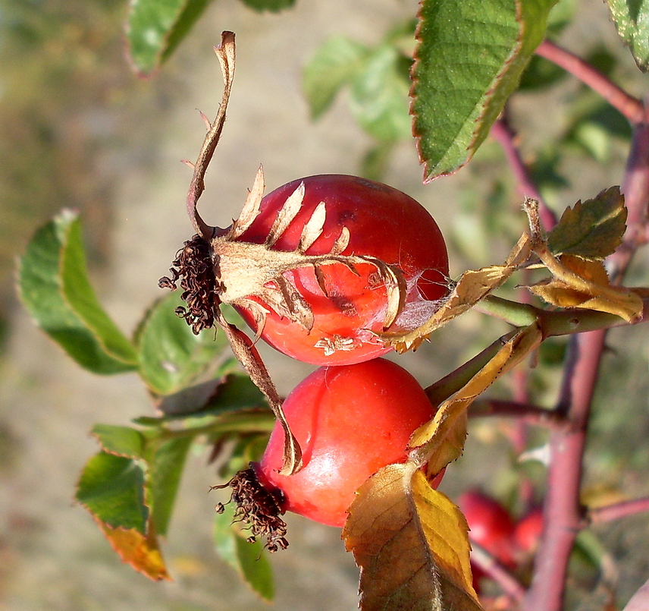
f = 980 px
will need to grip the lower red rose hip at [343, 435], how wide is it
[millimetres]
16 mm
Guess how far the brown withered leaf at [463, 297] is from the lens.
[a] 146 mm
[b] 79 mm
[b]
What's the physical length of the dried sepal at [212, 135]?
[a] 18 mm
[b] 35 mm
[a]
